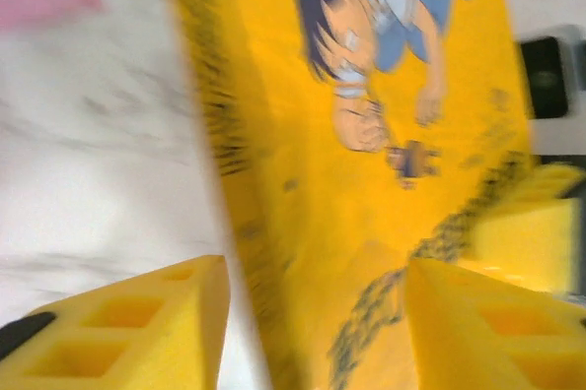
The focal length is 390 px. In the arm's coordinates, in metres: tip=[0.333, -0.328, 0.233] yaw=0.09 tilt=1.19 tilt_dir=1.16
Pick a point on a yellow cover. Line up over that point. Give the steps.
Yellow cover: pixel (375, 119)
Spot straight below the gripper: (313, 277)
Gap right in the image ~ 0.012 m
Gap up in the image ~ 0.046 m
Image right, in the arm's axes = (cos(yaw), sin(yaw)) = (cos(0.09), sin(0.09)) = (0.996, 0.090)
Image up, in the arm's axes = (-sin(yaw), cos(yaw)) = (-0.090, 0.996)
Move = gap right * image right + gap up * image up = 0.012 * (0.996, 0.090) + 0.046 * (-0.090, 0.996) = (0.008, 0.047) m
Goal = tip + move = (0.333, -0.328) + (0.008, 0.047) = (0.341, -0.281) m
Distance to move = sqrt(0.008**2 + 0.047**2) = 0.048 m
Lined up already (within 0.02 m)? 0.048 >= 0.02, so no
